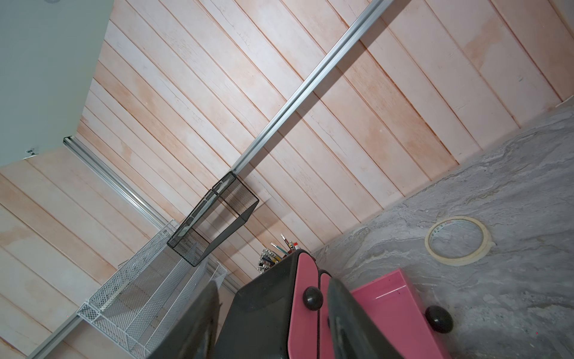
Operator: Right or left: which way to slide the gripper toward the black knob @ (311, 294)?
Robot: Right, I think.
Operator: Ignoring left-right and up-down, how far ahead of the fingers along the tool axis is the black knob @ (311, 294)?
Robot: Roughly 13.5 cm.
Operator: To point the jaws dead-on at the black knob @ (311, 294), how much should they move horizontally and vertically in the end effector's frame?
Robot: Go 5.4 cm right and 19.6 cm down.
